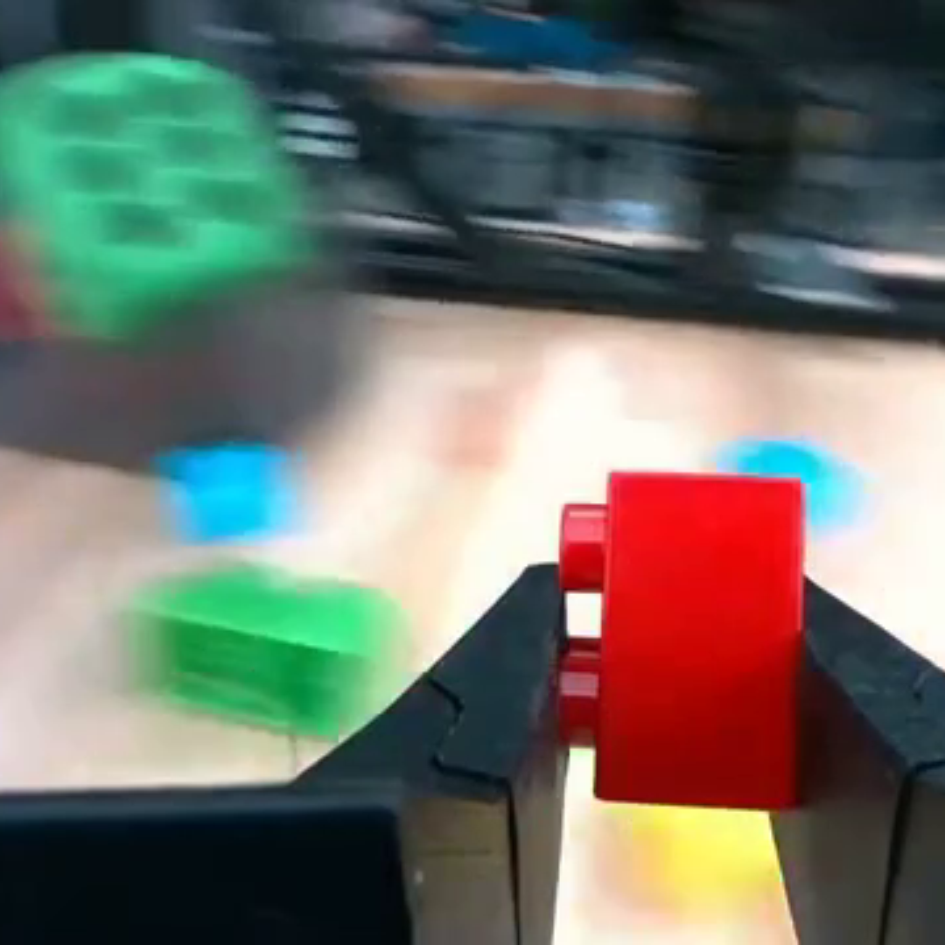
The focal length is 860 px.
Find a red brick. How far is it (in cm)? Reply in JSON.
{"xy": [689, 639], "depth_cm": 8.5}
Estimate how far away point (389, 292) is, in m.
0.53
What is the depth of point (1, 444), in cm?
34.8
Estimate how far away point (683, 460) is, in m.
0.38
